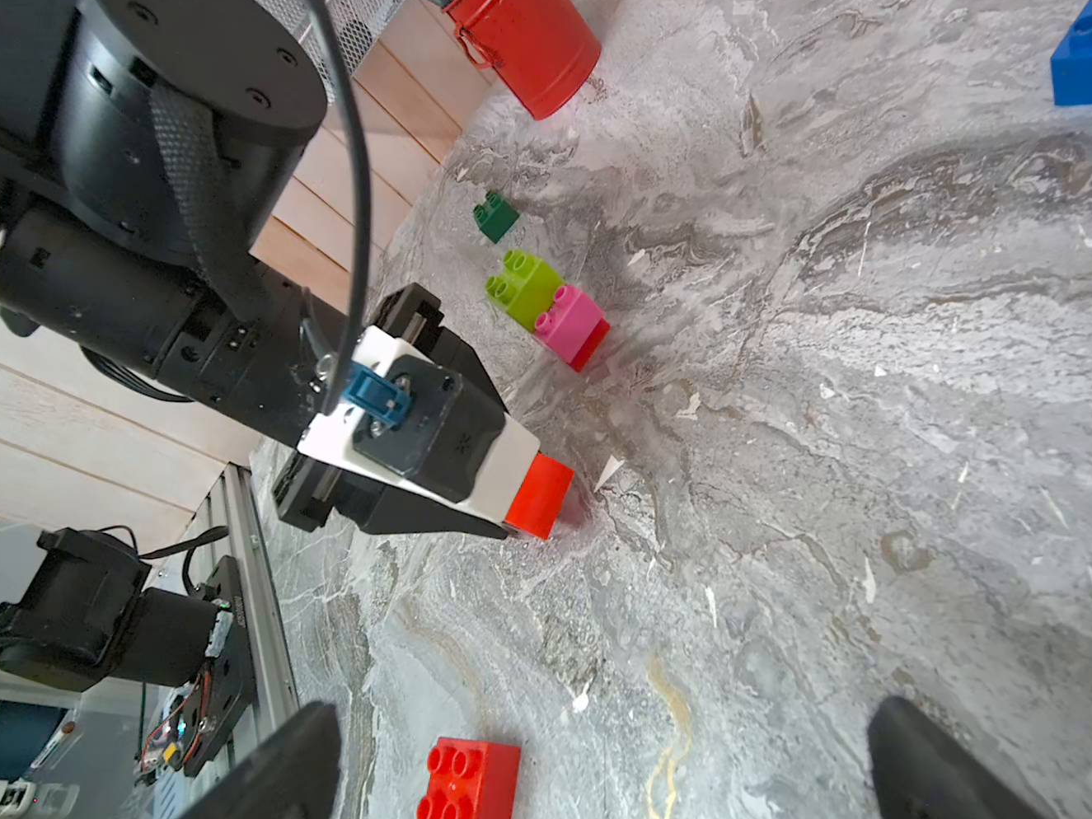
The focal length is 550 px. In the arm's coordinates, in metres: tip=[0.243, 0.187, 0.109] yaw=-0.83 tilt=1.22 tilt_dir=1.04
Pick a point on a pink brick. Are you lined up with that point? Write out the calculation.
Pink brick: pixel (569, 325)
Spot straight below the gripper: (829, 789)
Gap right in the picture ≈ -0.080 m
Gap up in the picture ≈ 0.197 m
Picture right, in the arm's axes = (cos(yaw), sin(yaw)) = (cos(-0.83), sin(-0.83)) = (0.675, -0.738)
Picture up, in the arm's axes = (-sin(yaw), cos(yaw)) = (0.738, 0.675)
Move = gap right × picture right + gap up × picture up = -0.080 × (0.675, -0.738) + 0.197 × (0.738, 0.675) = (0.091, 0.192) m
New position = tip + move = (0.243, 0.187) + (0.091, 0.192) = (0.334, 0.379) m
Length of the move = √(0.091² + 0.192²) = 0.212 m
Lined up (within 0.02 m)? 0.212 ≥ 0.02, so no
